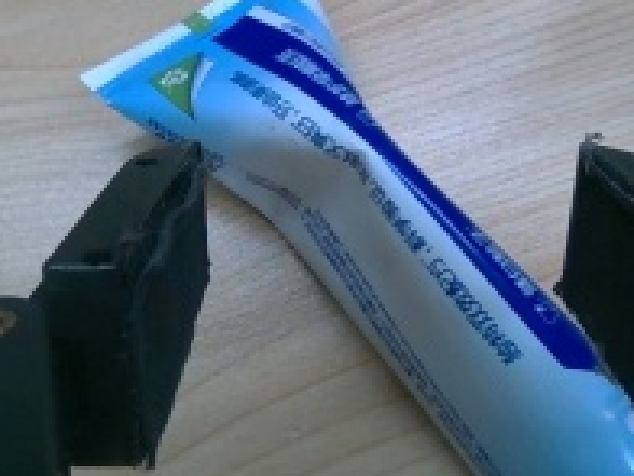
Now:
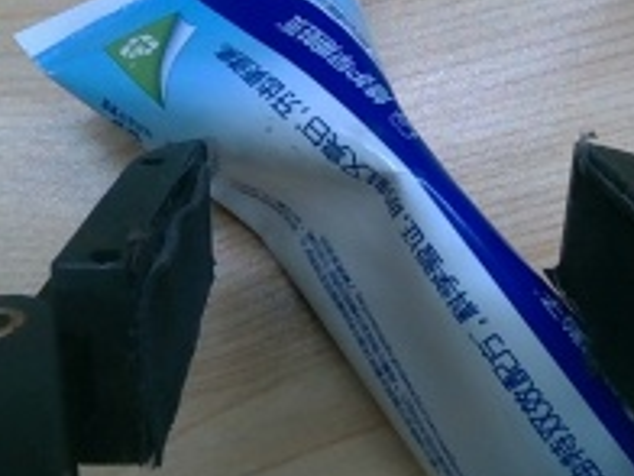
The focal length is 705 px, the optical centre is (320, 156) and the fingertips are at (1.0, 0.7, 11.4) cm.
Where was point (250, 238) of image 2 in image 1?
[262, 221]
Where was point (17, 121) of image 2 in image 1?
[79, 145]
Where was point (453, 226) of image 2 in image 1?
[416, 198]
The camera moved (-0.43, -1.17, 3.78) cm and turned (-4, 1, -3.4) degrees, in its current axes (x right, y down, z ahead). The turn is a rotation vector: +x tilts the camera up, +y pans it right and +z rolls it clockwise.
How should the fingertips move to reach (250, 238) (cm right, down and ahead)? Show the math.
In image 1: (262, 221)
Lens distortion: small
With the camera's turn undone = (262, 221) rotated by (4, -1, 3.4) degrees = (248, 168)
Disparity in y = 168 − 238 = -70 px
Pixels from centre = 168 − 156 = 12 px
Depth = (focal length × move down − pixels from centre × move ahead) / disparity = (705 × (-1.17) − 12 × 3.78) / (-70) = (-824.85 − 45.36) / (-70) = -870.21 / (-70) = 12.4 cm
Right of the camera = (x − centre x) × depth / focal length = (250 − 320) × 12.4 / 705 = -1.2 cm
Down from the camera = (y − centre y) × depth / focal length = (238 − 156) × 12.4 / 705 = 1.4 cm
From the fingertips = (right, down, depth) − fingertips = (-1.2, 1.4, 12.4) − (1.0, 0.7, 11.4) = (-2.2, 0.7, 1.0) cm
Would closing now pinch that exact spot? maybe
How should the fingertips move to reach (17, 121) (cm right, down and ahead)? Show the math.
In image 1: (79, 145)
Lens distortion: small
With the camera's turn undone = (79, 145) rotated by (4, -1, 3.4) degrees = (67, 81)
Disparity in x = 67 − 17 = 50 px
Pixels from centre = 67 − 320 = -253 px
Depth = (focal length × move right − pixels from centre × move ahead) / disparity = (705 × (-0.43) − (-253) × 3.78) / 50 = (-303.15 − (-956.34)) / 50 = 653.19 / 50 = 13.1 cm
Right of the camera = (x − centre x) × depth / focal length = (17 − 320) × 13.1 / 705 = -5.6 cm
Down from the camera = (y − centre y) × depth / focal length = (121 − 156) × 13.1 / 705 = -0.7 cm
From the fingertips = (right, down, depth) − fingertips = (-5.6, -0.7, 13.1) − (1.0, 0.7, 11.4) = (-6.6, -1.4, 1.7) cm
Would closing now pinch that exact spot? no
